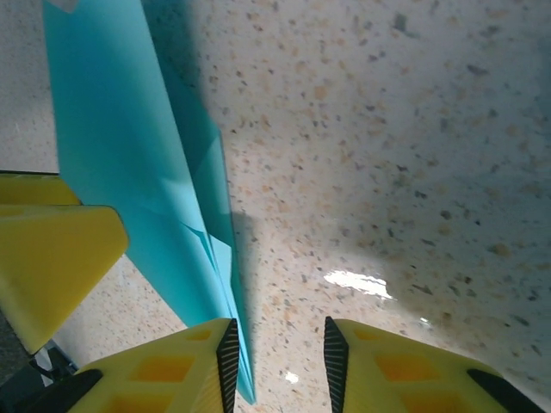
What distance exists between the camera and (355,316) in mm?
111

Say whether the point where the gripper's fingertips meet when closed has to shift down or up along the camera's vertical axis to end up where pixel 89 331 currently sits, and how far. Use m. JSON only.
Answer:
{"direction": "down", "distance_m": 0.092}

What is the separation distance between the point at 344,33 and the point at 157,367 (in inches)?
3.65

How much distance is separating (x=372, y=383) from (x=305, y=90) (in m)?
0.079

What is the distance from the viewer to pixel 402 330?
3.97 inches

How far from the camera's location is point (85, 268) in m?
0.095

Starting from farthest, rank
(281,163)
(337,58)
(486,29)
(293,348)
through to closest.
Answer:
(293,348), (281,163), (337,58), (486,29)

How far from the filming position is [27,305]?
81 millimetres

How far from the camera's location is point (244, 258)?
142 millimetres

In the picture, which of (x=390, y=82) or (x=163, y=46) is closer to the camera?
(x=390, y=82)

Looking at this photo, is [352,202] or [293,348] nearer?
[352,202]

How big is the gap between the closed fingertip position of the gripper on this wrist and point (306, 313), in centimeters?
3.5

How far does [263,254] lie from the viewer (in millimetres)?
133

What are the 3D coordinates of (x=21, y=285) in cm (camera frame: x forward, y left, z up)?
(8.0, 6.1, -1.8)

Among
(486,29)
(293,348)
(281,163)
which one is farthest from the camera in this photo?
(293,348)

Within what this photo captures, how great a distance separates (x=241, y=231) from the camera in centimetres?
13.9

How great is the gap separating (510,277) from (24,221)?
11.7cm

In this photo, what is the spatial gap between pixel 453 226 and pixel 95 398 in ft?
0.274

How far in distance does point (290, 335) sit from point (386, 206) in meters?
0.071

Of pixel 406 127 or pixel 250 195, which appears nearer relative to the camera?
pixel 406 127

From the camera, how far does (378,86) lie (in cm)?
8.7

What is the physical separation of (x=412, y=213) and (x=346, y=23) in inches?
2.09

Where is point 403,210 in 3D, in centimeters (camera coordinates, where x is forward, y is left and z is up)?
(9.1, -3.4, 0.0)

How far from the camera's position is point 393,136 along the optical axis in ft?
0.287

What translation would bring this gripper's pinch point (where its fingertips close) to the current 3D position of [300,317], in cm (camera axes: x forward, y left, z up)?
(3.6, -0.8, -0.6)

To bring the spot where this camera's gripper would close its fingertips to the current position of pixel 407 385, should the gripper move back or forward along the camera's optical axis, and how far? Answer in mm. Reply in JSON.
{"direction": "back", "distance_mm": 35}

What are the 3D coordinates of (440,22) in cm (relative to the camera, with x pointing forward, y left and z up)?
(7.4, -3.6, 4.2)
